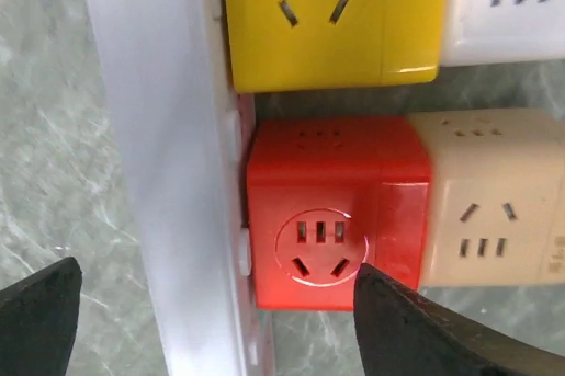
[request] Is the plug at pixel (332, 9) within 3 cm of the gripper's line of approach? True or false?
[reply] false
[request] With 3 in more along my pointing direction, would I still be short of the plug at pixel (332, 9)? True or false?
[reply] false
